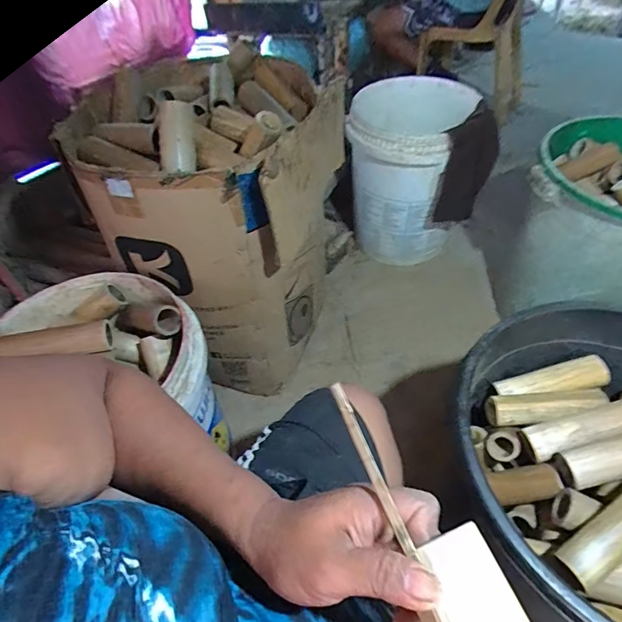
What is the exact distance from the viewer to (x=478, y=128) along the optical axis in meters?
1.214

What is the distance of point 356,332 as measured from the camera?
1.363 m

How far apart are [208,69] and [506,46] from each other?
1.660m

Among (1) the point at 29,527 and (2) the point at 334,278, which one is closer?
(1) the point at 29,527

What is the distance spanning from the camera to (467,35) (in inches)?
81.83

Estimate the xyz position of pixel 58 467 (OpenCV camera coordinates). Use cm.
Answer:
(-15.0, 9.3, 25.4)

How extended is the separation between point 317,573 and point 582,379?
0.670 meters

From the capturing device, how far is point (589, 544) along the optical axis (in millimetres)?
527

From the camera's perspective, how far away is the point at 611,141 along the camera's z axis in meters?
1.090

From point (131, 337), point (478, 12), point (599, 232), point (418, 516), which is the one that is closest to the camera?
point (418, 516)

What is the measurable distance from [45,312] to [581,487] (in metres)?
0.959

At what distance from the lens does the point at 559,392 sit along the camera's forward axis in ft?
2.316

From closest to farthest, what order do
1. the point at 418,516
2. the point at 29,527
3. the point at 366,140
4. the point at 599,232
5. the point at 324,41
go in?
1. the point at 29,527
2. the point at 418,516
3. the point at 599,232
4. the point at 366,140
5. the point at 324,41

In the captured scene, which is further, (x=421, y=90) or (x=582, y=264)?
(x=421, y=90)

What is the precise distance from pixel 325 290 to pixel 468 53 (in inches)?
75.58

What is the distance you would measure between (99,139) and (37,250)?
75.1cm

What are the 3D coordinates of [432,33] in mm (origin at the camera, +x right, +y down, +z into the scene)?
(600, -1375, 2111)

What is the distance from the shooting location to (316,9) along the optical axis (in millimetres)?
1611

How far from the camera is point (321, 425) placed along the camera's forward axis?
0.582 meters

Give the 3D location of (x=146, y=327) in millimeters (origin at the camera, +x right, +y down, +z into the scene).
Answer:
(-314, 32, 812)

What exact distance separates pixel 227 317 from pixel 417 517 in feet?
2.472

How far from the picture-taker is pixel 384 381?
4.073 ft

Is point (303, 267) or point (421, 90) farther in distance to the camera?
point (421, 90)
